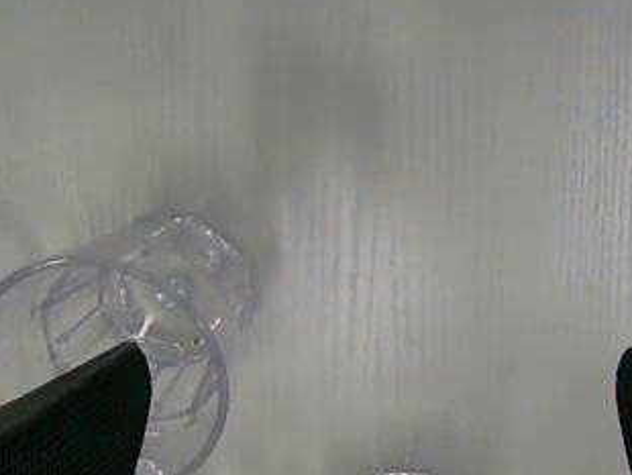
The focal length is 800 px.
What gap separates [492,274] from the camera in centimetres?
31.8

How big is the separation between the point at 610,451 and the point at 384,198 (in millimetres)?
148

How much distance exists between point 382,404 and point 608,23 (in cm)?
17.7

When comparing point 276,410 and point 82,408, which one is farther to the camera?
point 276,410

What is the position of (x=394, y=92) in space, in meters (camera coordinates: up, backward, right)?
(0.055, -0.304, 0.030)

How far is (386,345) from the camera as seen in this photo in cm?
33.1

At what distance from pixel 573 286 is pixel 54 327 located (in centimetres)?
21.7

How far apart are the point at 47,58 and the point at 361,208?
0.133 meters

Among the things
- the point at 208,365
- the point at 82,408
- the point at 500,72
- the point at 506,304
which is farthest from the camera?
the point at 208,365

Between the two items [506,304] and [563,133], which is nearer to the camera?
[563,133]

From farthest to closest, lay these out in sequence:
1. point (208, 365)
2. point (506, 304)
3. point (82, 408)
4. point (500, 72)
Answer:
point (208, 365) > point (506, 304) > point (500, 72) > point (82, 408)

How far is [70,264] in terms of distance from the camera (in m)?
0.334

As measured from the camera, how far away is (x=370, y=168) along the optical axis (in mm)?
312

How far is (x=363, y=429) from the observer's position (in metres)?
0.342

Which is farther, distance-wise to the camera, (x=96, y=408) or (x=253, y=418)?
(x=253, y=418)

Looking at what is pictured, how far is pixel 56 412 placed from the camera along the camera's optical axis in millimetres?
113

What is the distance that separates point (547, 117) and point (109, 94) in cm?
16.8

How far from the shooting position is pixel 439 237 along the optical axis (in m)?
0.316

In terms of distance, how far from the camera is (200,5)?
0.304 m

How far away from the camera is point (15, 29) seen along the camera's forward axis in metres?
0.315

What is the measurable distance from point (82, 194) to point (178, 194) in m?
0.039

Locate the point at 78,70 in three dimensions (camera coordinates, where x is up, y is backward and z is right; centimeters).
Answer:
(6.3, -31.6, -9.0)

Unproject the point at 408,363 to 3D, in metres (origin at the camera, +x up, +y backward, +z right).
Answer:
(-0.053, -0.332, 0.039)
